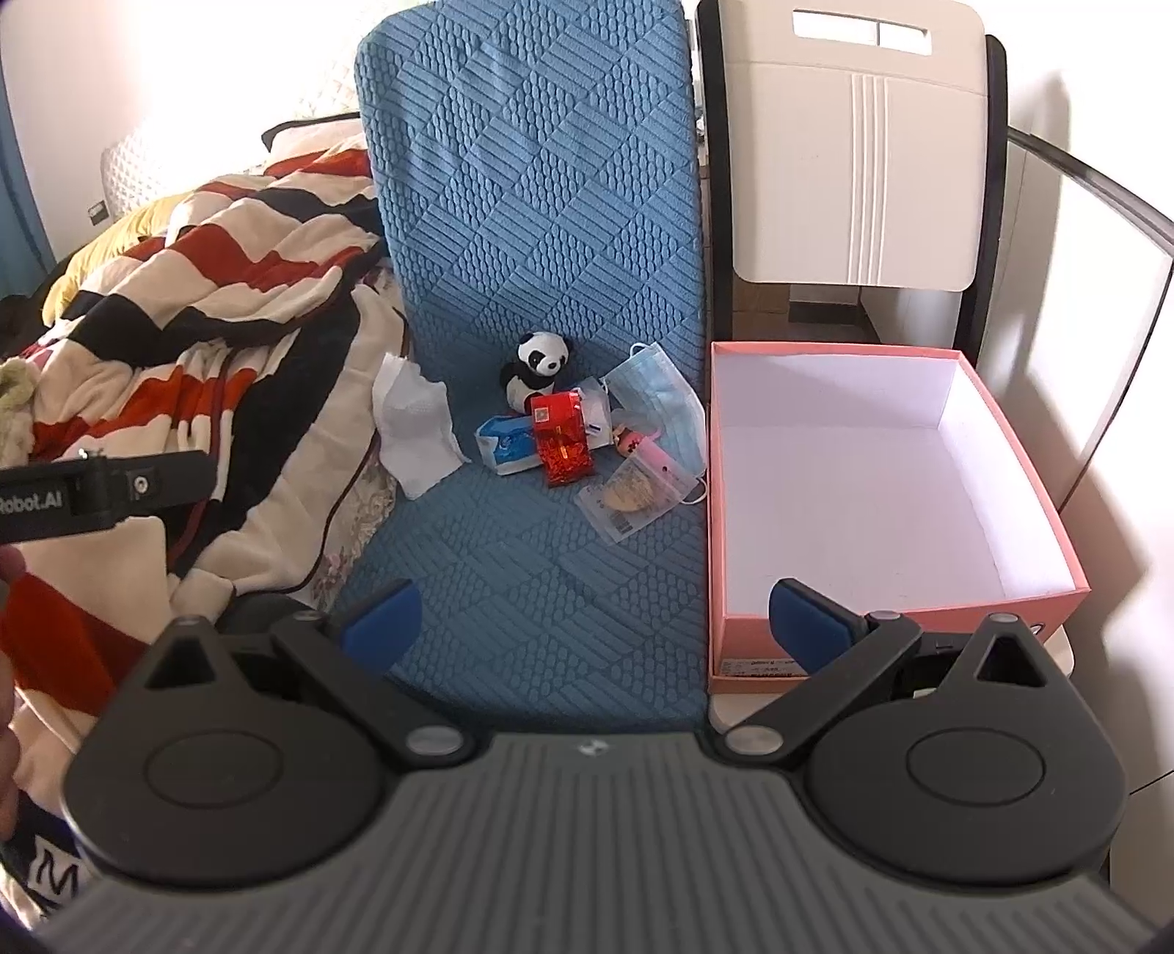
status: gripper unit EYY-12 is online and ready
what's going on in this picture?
a gripper is facing a blue quilted seat with a small panda toy, a face mask and some packets on it, next to an open pink box and a bed with a striped blanket.

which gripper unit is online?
the gripper unit online is EYY-12.

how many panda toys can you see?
just one

Okay, and how long is the red packet seen at [563, 436] (m)?
Approximately 0.096 meters.

How long do you think the panda plush seen at [536, 367] is (m)?
Approximately 0.098 meters.

Let me know whether the red packet seen at [563, 436] exceeds 0.1 meters in width.
No.

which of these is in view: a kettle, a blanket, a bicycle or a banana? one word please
blanket

